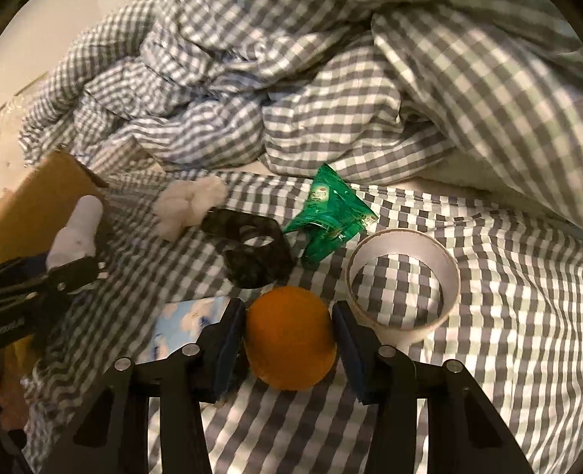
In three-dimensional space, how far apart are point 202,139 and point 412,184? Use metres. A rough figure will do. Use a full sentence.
From point 202,139 to point 412,184 it is 0.26 metres.
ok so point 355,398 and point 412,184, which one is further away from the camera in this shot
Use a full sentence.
Ranking point 355,398 and point 412,184 by depth, the farther comes out as point 412,184.
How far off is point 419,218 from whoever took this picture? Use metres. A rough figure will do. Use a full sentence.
The camera is separated from point 419,218 by 0.20 metres.
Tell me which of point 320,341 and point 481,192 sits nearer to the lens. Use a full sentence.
Comparing point 320,341 and point 481,192, the smaller distance from the camera belongs to point 320,341.
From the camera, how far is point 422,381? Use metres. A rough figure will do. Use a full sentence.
The distance between the lens and point 422,381 is 0.06 metres.
